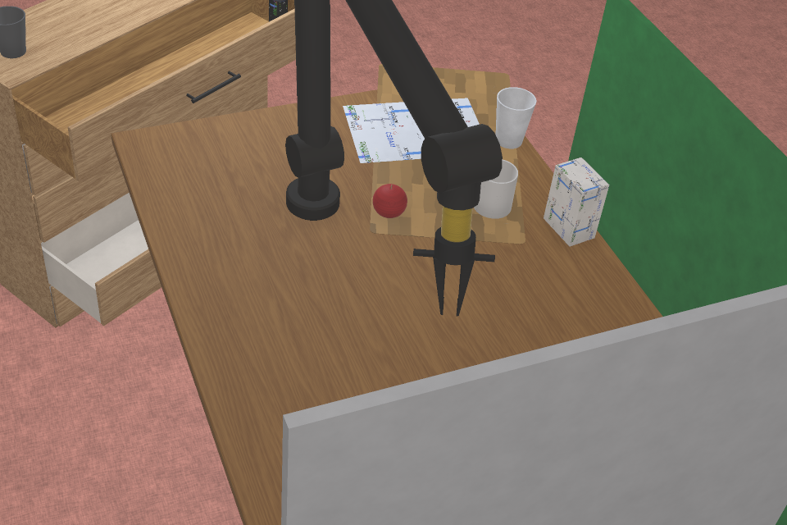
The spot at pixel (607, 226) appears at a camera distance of 2.88 m.
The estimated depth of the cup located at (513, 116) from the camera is 2.37 m.
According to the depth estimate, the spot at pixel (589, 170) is 2.17 m from the camera.
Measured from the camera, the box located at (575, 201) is 2.15 m away.
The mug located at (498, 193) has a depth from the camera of 2.22 m.
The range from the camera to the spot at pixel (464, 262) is 1.68 m.
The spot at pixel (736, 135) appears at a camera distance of 2.31 m.
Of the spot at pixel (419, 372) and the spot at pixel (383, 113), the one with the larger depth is the spot at pixel (383, 113).
